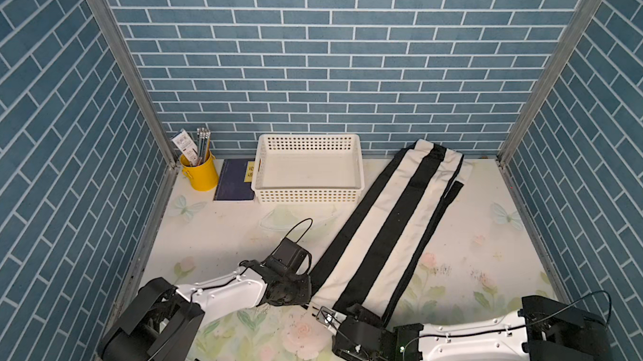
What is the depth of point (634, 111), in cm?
75.1
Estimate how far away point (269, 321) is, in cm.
87.3
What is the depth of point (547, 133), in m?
1.044
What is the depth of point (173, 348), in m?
0.435
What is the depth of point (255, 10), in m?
0.882
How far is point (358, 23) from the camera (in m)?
0.904
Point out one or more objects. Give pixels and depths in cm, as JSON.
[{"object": "white plastic basket", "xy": [290, 167], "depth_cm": 120.0}, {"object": "yellow pen cup", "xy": [204, 176], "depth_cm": 108.4}, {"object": "dark blue notebook", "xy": [232, 185], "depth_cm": 113.2}, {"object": "pens in cup", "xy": [203, 134], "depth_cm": 104.4}, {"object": "white paper tag in cup", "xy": [185, 143], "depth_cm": 105.8}]
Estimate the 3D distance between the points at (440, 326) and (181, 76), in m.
0.934
